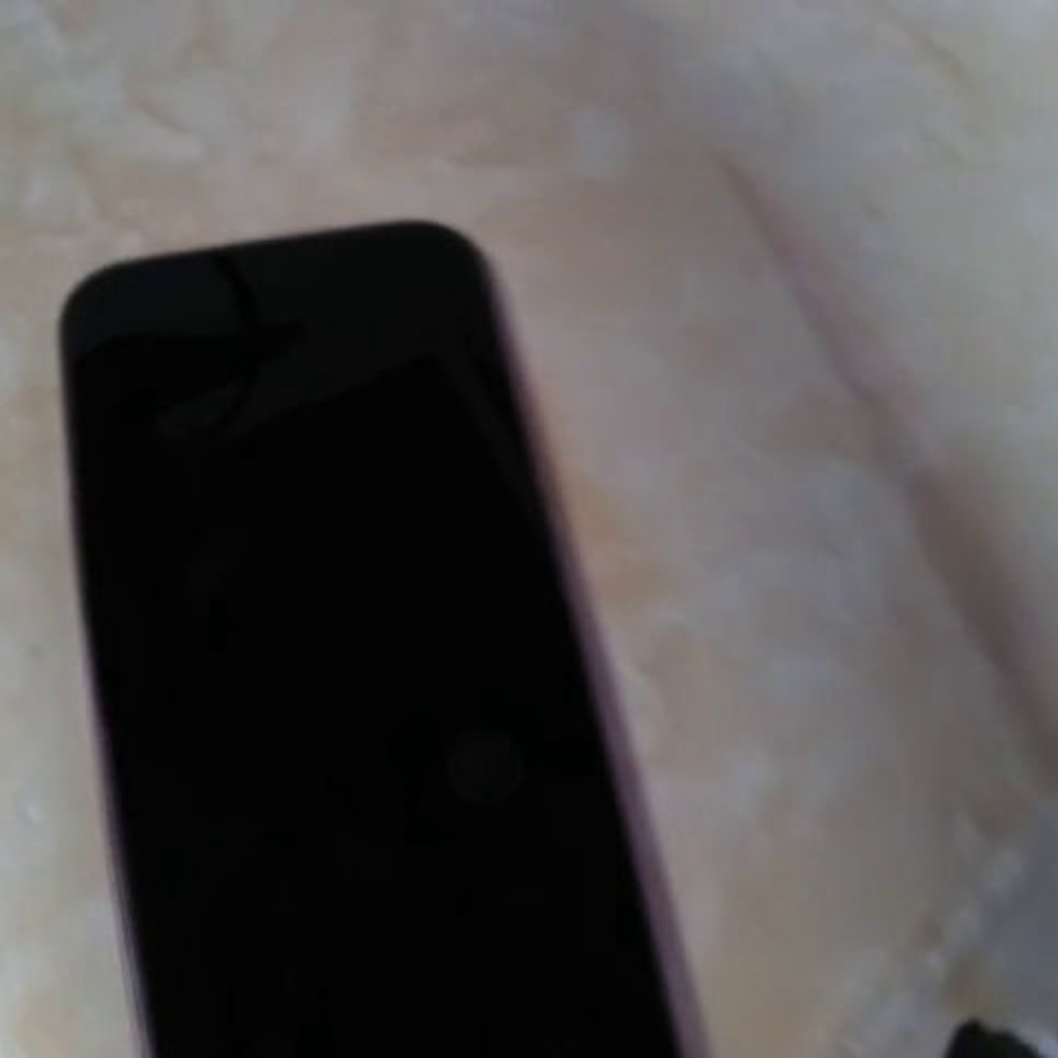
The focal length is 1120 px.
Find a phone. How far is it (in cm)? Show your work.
Location: (329, 664)
Edge pixels: (96, 702), (596, 633)
Apparent size = sqrt((596 - 96)^2 + (702 - 633)^2) = 505 px
Physical size ≈ 7.5 cm
Depth = focal length * physical size / apparent size = 1120 * 7.5 / 505 = 16.6 cm
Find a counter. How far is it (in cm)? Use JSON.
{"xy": [882, 263], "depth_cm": 19.7}
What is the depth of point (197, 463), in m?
0.172
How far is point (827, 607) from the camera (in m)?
0.173
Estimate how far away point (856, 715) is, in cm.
16.7
